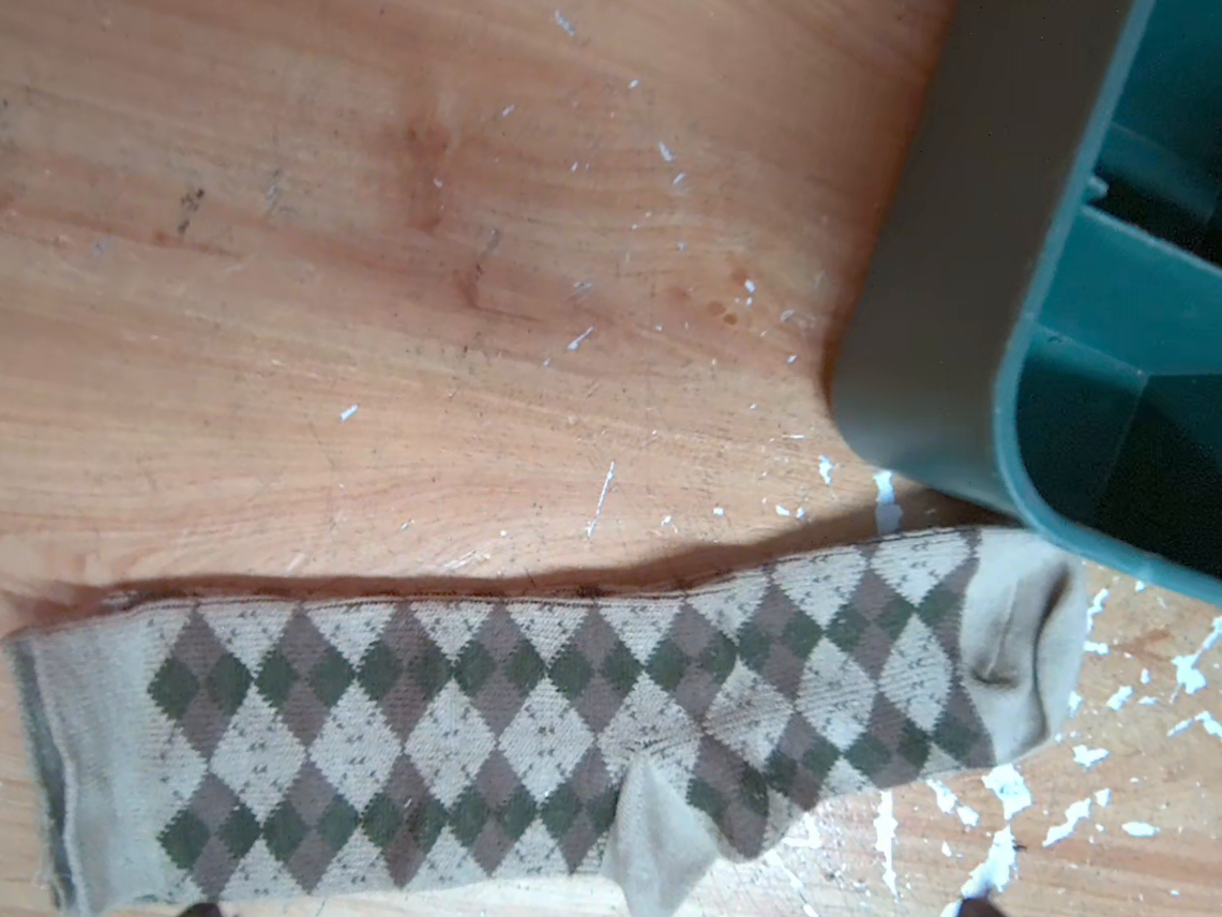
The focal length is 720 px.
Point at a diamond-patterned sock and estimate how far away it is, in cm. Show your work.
Pixel: (267, 747)
Edge pixels: (42, 797), (1064, 706)
Apparent size = √((1064 - 42)² + (797 - 706)²) = 1026 px
Physical size ≈ 28.8 cm
Depth = focal length × physical size / apparent size = 720 × 28.8 / 1026 = 20.2 cm
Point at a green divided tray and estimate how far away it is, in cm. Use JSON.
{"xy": [1180, 59], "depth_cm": 18.9}
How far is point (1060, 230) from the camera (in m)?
0.14
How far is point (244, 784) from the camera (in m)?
0.20
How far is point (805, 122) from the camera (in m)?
0.21
